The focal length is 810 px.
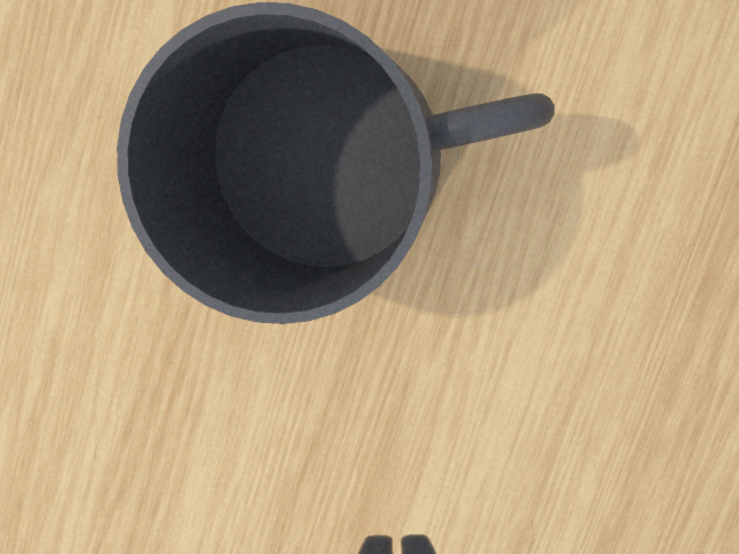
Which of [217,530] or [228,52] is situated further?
[217,530]

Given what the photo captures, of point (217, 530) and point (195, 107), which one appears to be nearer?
point (195, 107)

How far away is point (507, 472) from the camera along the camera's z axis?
30.7 cm

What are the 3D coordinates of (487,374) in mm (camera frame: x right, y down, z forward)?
(44, 37, 301)

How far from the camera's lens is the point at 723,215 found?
11.03 inches

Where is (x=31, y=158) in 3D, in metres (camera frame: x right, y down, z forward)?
(-0.126, -0.044, 0.306)

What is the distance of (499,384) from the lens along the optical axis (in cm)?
30.1

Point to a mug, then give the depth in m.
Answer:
(286,161), 0.291 m

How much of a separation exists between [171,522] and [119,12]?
196 millimetres

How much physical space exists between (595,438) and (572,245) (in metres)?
0.074

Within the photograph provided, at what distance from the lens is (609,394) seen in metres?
0.296

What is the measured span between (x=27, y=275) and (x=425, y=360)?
0.156 meters

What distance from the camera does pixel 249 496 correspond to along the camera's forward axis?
0.321m

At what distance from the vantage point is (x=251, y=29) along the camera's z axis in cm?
22.9

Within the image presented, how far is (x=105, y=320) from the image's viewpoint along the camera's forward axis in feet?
1.031

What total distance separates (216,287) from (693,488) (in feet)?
0.640

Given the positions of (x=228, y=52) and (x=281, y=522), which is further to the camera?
(x=281, y=522)

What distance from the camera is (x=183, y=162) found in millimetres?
261
